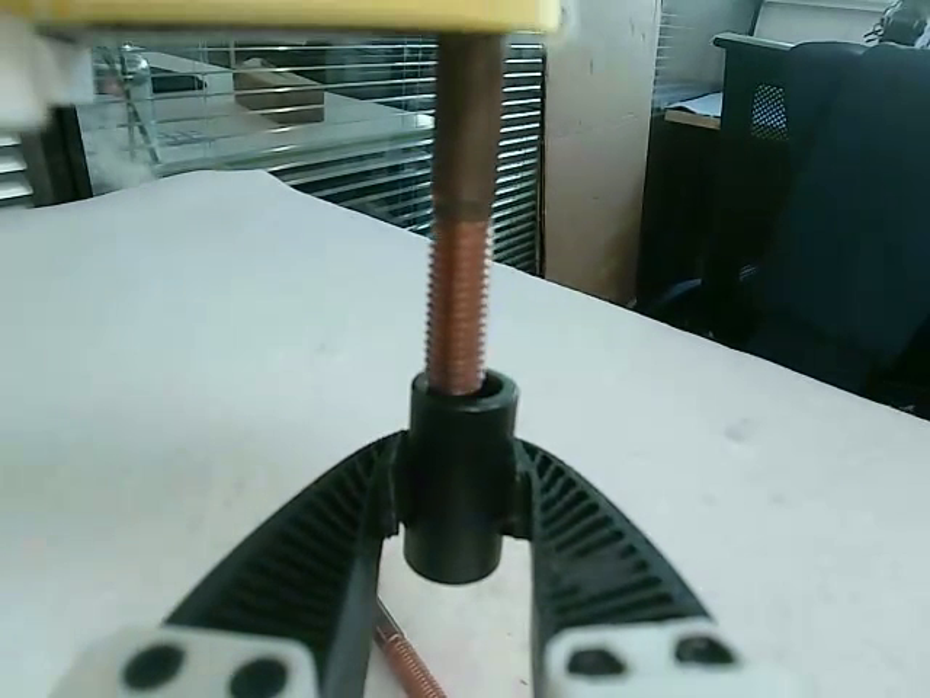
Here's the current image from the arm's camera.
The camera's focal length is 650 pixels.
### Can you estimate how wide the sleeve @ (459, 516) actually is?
Probably around 0.9 in.

